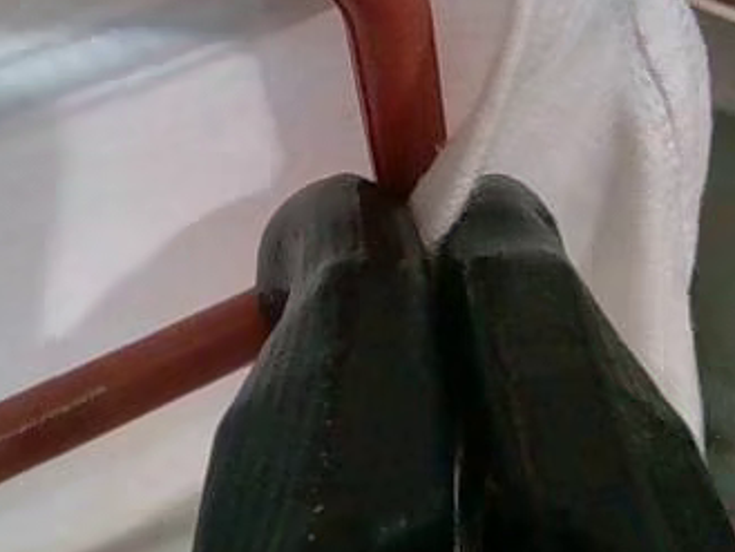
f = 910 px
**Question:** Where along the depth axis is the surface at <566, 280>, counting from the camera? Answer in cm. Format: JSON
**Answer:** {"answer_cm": 7.3}

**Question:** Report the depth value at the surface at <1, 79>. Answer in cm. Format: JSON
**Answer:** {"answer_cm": 10.0}

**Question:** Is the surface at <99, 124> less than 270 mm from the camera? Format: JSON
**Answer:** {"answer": true}

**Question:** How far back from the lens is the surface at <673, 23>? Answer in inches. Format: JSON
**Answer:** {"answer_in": 4.3}

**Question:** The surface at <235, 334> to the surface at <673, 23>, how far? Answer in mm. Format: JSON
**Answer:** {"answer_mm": 64}

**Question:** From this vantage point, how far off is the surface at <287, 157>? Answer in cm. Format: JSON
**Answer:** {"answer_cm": 11.6}

